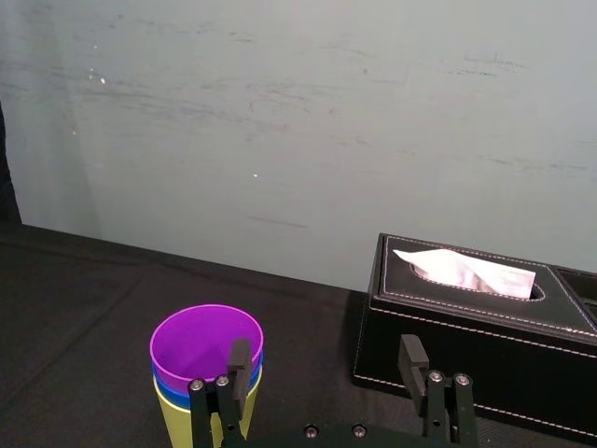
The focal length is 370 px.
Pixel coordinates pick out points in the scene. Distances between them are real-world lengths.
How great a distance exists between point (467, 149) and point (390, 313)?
42.8 centimetres

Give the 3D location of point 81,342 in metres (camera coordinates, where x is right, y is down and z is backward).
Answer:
(-0.206, 0.105, -0.340)

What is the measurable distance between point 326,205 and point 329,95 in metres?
0.20

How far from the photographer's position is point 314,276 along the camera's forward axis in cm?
77.3

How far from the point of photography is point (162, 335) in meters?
0.22

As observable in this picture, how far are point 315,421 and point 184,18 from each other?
649mm

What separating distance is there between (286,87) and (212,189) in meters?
0.25

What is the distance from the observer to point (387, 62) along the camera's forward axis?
0.58 metres

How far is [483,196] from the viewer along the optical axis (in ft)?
2.07

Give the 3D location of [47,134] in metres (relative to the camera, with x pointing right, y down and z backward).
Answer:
(-0.548, -0.204, -0.782)

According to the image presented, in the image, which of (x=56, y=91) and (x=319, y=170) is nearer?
(x=319, y=170)

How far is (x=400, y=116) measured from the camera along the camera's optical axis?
0.61 metres

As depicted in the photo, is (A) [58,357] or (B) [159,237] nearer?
(A) [58,357]

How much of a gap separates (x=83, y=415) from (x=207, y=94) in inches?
21.77

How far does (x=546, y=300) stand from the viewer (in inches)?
12.00

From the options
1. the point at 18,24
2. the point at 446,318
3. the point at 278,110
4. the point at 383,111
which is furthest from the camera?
the point at 18,24

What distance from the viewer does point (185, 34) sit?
634mm

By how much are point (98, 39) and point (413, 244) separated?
0.68 meters

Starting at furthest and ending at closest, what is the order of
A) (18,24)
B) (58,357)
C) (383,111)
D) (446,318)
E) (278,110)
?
(18,24), (278,110), (383,111), (58,357), (446,318)

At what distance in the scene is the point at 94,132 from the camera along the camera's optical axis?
2.473ft

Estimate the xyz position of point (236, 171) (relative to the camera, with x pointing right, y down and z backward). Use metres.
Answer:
(-0.128, -0.114, -0.718)

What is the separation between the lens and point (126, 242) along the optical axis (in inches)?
33.57

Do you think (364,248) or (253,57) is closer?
(253,57)
